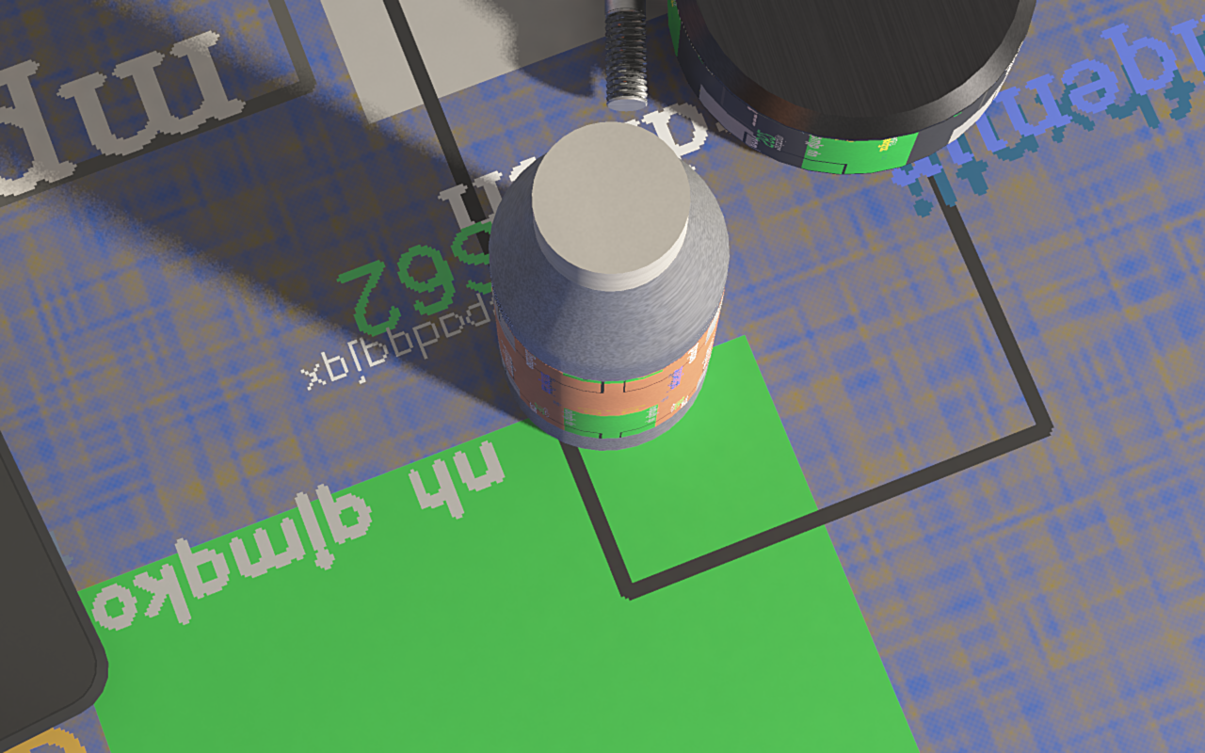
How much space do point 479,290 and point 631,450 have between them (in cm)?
5.2

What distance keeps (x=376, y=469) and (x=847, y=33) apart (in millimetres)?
148

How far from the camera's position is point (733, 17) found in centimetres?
60.4

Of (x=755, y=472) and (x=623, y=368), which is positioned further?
(x=755, y=472)

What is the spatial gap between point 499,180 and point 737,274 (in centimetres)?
6.1

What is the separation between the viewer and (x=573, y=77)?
0.637 m

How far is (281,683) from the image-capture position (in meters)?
0.604

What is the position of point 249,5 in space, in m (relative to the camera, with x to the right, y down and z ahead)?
(-0.085, -0.090, 0.640)

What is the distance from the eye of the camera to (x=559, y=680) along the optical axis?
0.605 meters

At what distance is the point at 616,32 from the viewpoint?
62.7cm

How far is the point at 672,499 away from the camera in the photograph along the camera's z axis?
615 mm

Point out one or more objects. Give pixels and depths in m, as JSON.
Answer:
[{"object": "bottle", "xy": [607, 286], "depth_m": 0.507}]

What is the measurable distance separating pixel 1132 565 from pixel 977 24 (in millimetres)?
129

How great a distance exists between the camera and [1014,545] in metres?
0.613

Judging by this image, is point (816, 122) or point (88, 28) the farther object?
point (88, 28)

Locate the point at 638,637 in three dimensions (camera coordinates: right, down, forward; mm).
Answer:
(8, 60, 607)

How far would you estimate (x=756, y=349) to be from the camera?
0.623m

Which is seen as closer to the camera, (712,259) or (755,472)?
(712,259)
